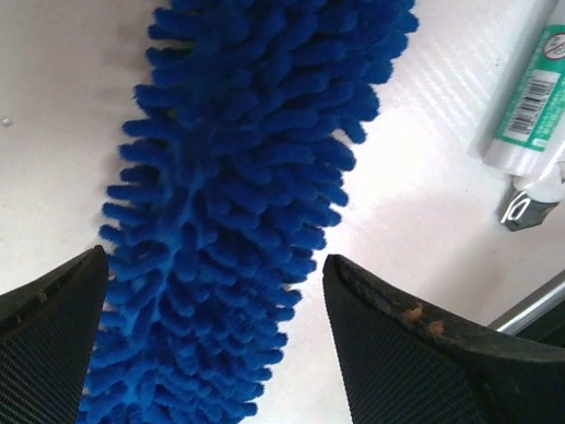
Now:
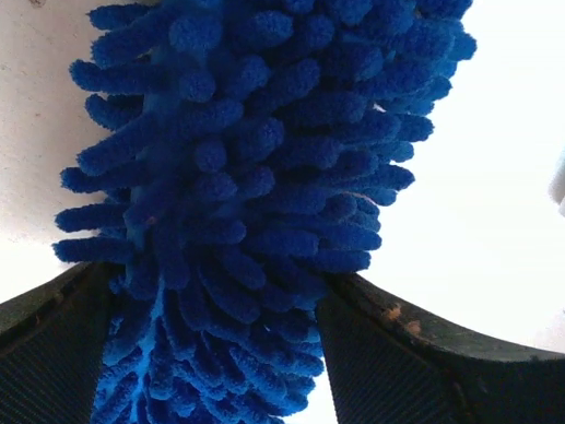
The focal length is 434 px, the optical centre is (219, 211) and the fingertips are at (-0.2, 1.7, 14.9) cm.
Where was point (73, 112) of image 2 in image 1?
[134, 62]
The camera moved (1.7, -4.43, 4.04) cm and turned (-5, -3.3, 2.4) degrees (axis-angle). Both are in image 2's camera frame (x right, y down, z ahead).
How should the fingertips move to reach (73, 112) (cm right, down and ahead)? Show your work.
Same point in image 1: (134, 62)
Lens distortion: small
Without the rotation = (134, 62) rotated by (5, 3.3, -2.4) degrees = (150, 23)
Shift in y = 23 - 112 = -89 px
Pixels from centre = 23 - 211 = -188 px
Depth = (focal length * move down - pixels from centre * move ahead) / shift = (434 * (-4.43) - (-188) * 4.04) / (-89) = (-1922.62 - (-759.52)) / (-89) = -1163.1 / (-89) = 13.1 cm
Right of the camera = (x - centre x) * depth / focal length = (73 - 219) * 13.1 / 434 = -4.4 cm
Down from the camera = (y - centre y) * depth / focal length = (112 - 211) * 13.1 / 434 = -3.0 cm
Offset = (right, down, depth) - fingertips = (-4.4, -3.0, 13.1) - (-0.2, 1.7, 14.9) = (-4.2, -4.7, -1.8) cm
Is that point where the fingertips would close? no
